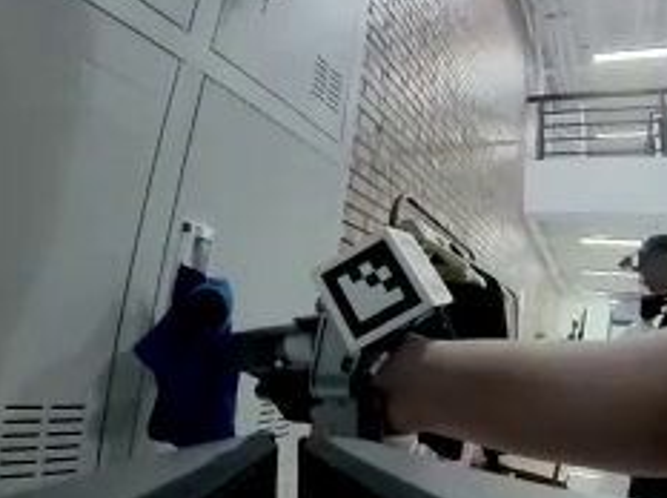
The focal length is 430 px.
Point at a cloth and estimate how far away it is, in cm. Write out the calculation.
Position in the image: (187, 353)
Edge pixels: (142, 359), (230, 353)
Size in the image = √((230 − 142)² + (359 − 353)²) = 88 px
Physical size ≈ 7.4 cm
Distance from the camera = focal length × physical size / size in the image = 430 × 7.4 / 88 = 36.2 cm
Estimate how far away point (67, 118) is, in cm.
30.3
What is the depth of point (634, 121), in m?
3.775
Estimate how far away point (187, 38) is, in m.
0.391
